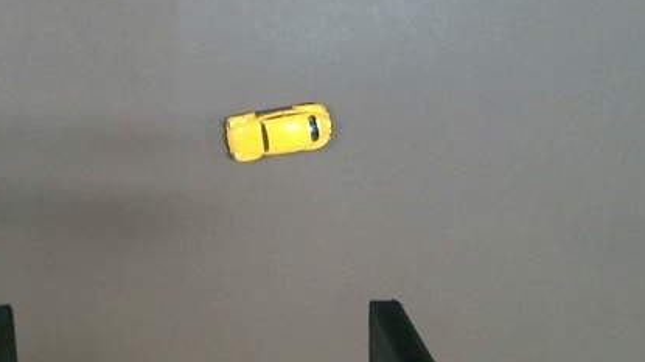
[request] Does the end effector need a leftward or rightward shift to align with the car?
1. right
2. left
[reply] 1
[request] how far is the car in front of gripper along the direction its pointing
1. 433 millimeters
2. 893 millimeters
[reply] 1
